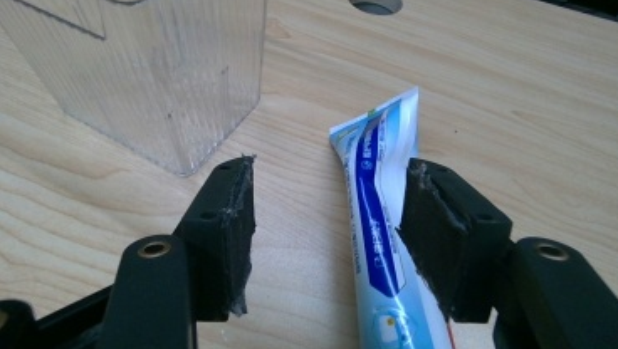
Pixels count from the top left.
The scene depth at the container located at (138, 56) is 13.1 cm.
The surface at (471, 59) appears at a camera distance of 28.8 cm.
The tube located at (373, 192) sits 16.6 cm from the camera.
Looking through the camera, the surface at (424, 79) is about 26.9 cm away.
Depth-wise, of the surface at (308, 232) and the surface at (289, 338), the nearer is the surface at (289, 338).
Measured from the camera, the surface at (264, 312) is 16.6 cm away.
The distance of the container located at (138, 56) from the tube located at (373, 192) is about 11.0 cm.
